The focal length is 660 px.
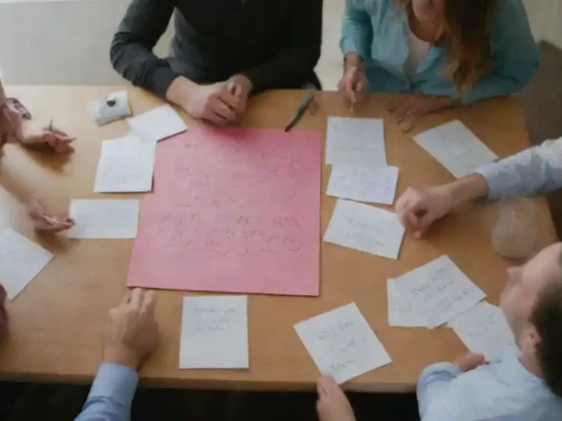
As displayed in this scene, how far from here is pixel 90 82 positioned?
2527mm

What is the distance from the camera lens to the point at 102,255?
1.25m

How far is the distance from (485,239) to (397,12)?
0.66 meters

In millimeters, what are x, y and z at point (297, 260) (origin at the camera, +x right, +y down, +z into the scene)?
(31, 95, 1240)

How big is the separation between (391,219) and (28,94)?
929mm

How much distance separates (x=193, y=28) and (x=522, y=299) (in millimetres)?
1170

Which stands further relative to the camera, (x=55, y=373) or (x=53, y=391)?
(x=53, y=391)

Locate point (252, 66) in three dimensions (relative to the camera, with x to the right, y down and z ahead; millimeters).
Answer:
(-79, -403, 1836)

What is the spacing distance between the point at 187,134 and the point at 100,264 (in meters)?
0.39

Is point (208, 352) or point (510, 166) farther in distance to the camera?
point (510, 166)

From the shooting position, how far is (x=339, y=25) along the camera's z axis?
2.95m

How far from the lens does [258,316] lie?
1159 millimetres

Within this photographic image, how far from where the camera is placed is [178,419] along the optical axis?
1579 millimetres

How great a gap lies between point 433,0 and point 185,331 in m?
0.92

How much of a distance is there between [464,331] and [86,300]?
0.67m

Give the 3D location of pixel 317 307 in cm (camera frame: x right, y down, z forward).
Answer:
(7, 17, 118)

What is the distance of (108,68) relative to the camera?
248 centimetres

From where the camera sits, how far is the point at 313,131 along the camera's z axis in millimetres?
1497

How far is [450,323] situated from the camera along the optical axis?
116 centimetres

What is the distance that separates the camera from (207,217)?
1.31m

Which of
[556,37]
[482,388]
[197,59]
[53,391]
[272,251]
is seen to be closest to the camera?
[482,388]

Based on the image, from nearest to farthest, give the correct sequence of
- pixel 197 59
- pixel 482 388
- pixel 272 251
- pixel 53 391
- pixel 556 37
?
pixel 482 388 → pixel 272 251 → pixel 53 391 → pixel 197 59 → pixel 556 37

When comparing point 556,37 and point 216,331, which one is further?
point 556,37
